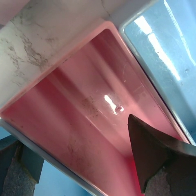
**Question:** Is the robot's tool lined up with the glossy pink tray located at (80, 106), allowing 0.02m of error?
**Answer:** Yes.

